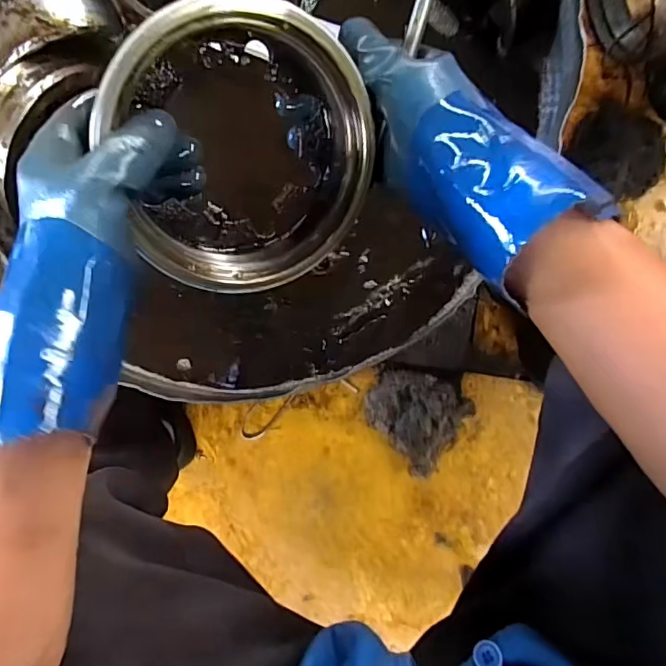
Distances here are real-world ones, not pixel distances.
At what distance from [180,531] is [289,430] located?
1.195 feet

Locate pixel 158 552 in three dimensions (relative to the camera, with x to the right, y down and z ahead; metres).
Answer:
(-0.152, 0.191, 0.443)

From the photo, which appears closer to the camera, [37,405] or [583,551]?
[37,405]

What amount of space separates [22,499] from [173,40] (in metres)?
0.26

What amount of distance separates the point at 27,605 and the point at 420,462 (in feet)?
1.88

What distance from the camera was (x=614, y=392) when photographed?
11.03 inches

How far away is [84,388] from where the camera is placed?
256 millimetres

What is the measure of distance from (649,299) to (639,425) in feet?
0.21

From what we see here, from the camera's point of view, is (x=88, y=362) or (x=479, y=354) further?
(x=479, y=354)

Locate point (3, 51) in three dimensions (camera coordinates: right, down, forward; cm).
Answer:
(-30.0, -25.6, 45.2)

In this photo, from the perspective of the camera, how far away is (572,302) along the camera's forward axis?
0.927 ft

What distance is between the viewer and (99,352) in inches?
10.44

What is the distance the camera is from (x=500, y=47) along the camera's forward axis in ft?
1.54

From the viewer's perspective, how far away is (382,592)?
32.53 inches

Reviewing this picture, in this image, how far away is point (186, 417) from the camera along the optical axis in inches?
33.05

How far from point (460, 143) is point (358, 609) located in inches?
30.20

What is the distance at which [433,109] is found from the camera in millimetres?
290

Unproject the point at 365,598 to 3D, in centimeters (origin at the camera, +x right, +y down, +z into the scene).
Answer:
(4.9, 42.0, 82.7)

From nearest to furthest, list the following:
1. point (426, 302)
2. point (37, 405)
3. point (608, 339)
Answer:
point (37, 405) → point (608, 339) → point (426, 302)

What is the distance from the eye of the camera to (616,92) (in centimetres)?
80.0

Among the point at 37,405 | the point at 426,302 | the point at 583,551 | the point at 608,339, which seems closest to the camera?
the point at 37,405

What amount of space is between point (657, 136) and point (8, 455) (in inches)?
34.29

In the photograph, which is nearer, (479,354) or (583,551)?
(583,551)
